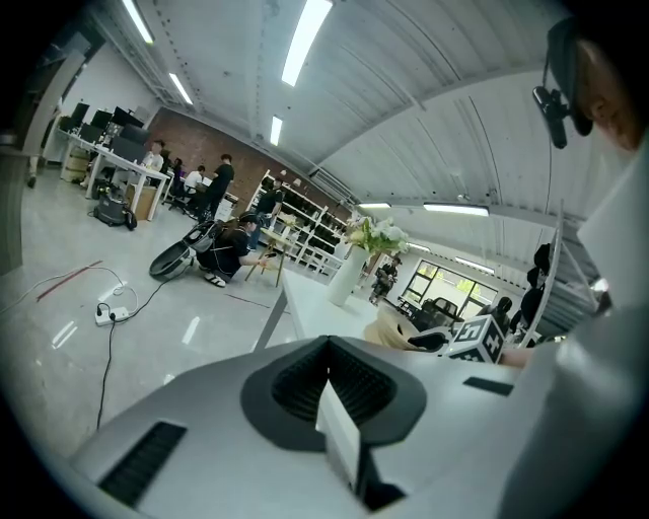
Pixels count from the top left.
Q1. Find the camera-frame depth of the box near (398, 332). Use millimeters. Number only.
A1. 341

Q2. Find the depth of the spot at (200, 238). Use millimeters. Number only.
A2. 1251

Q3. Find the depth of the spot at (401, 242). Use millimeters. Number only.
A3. 413

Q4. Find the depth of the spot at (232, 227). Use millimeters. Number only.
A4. 1468

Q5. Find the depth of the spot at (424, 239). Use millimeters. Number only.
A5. 4198

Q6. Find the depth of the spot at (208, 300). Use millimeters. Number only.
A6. 1214

